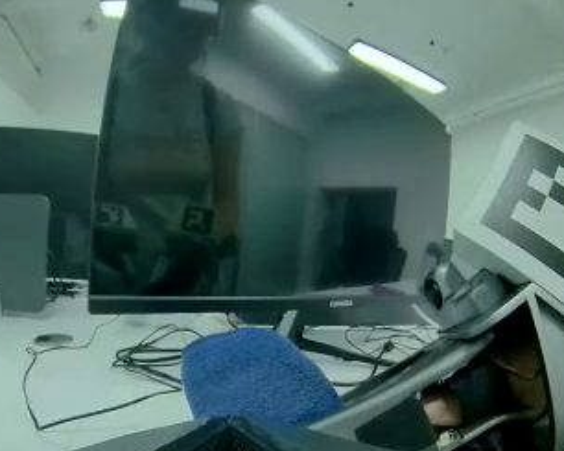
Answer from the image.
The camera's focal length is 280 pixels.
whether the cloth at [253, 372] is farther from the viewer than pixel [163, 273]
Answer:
nope
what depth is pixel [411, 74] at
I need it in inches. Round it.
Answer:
about 104 inches
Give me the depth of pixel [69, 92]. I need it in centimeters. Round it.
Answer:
about 276 centimeters
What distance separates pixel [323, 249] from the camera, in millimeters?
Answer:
about 355 millimeters
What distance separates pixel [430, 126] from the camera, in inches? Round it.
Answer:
about 21 inches
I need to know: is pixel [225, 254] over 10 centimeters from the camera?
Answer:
yep
